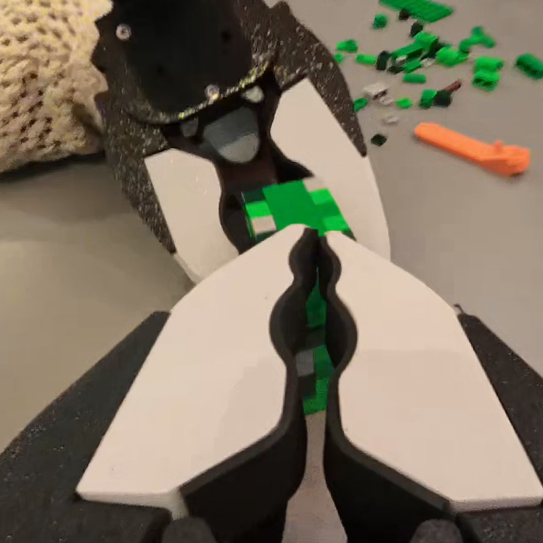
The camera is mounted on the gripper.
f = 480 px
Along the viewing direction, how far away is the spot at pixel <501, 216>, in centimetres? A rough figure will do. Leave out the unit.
25

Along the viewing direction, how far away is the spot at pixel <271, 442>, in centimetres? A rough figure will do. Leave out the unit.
7

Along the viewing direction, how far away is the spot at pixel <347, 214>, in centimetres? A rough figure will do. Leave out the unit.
20

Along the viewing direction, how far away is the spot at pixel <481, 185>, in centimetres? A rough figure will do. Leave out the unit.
27

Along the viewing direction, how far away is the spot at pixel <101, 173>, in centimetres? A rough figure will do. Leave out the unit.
31

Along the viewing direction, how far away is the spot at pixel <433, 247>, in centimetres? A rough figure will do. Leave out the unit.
24

